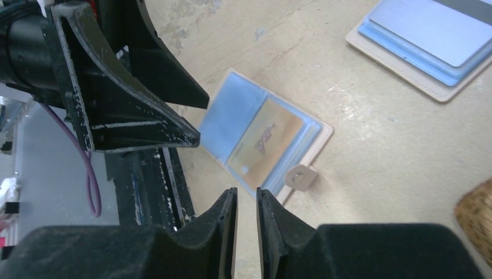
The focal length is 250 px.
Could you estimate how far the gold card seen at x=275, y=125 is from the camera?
26 centimetres
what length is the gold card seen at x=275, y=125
9 centimetres
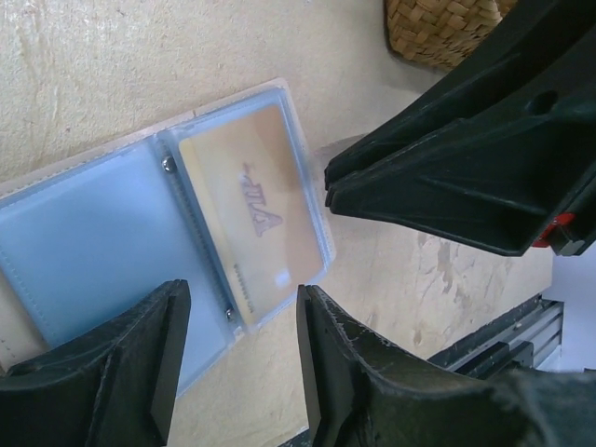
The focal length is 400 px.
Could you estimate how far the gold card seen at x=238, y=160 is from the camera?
17 centimetres
